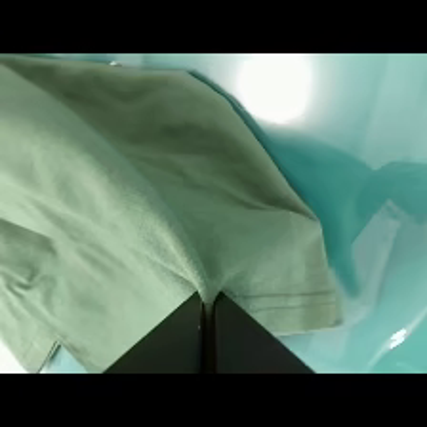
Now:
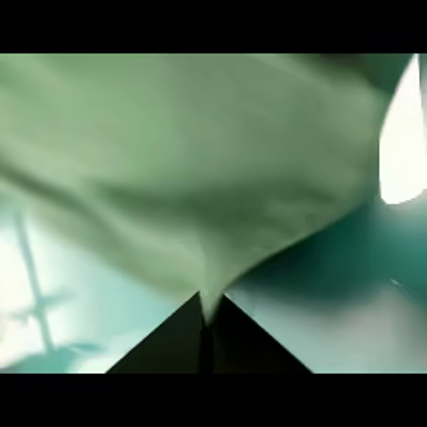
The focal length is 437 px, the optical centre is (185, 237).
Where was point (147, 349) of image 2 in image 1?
on the gripper
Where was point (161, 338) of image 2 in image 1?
on the gripper
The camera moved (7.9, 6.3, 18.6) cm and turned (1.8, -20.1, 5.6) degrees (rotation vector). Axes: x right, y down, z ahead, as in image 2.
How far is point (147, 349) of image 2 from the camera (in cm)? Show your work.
In image 1: it moves with the camera, so can't triangulate
Estimated depth ≈ 11.6 cm
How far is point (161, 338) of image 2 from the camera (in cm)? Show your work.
In image 1: it moves with the camera, so can't triangulate
Estimated depth ≈ 12.4 cm
